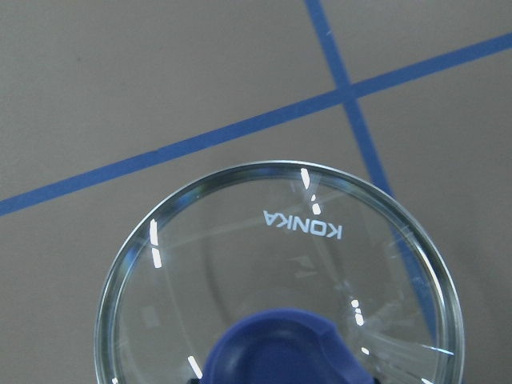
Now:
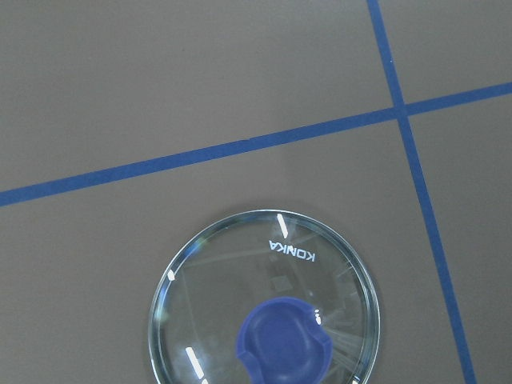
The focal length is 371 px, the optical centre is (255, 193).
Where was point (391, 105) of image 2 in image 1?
[334, 87]
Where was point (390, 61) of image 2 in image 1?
[328, 32]
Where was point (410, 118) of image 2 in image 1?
[359, 100]
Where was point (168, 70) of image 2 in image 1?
[63, 84]
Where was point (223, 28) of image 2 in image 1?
[121, 27]
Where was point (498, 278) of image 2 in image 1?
[504, 300]
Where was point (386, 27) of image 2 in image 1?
out of view
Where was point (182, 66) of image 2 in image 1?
[77, 76]
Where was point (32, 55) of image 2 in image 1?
out of view
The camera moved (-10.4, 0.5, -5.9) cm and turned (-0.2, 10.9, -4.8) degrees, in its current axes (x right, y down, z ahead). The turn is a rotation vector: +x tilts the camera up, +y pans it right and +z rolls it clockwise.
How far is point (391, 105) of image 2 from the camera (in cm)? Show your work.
Match in image 1: (334, 87)
Lens distortion: small
Corrected for the turn = (334, 87) rotated by (0.2, -10.9, 4.8) degrees = (271, 92)
Disparity in x = 271 − 391 = -120 px
Pixels from centre = 271 − 255 = 16 px
Depth = (focal length × move right − pixels from centre × move ahead) / disparity = (371 × (-10.4) − 16 × (-5.9)) / (-120) = (-3858.4 − (-94.4)) / (-120) = -3764 / (-120) = 31.4 cm
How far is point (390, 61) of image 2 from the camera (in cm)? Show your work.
Match in image 1: (328, 32)
Lens distortion: small
Corrected for the turn = (328, 32) rotated by (0.2, -10.9, 4.8) degrees = (270, 38)
Disparity in x = 270 − 390 = -120 px
Pixels from centre = 270 − 255 = 15 px
Depth = (focal length × move right − pixels from centre × move ahead) / disparity = (371 × (-10.4) − 15 × (-5.9)) / (-120) = (-3858.4 − (-88.5)) / (-120) = -3769.9 / (-120) = 31.4 cm
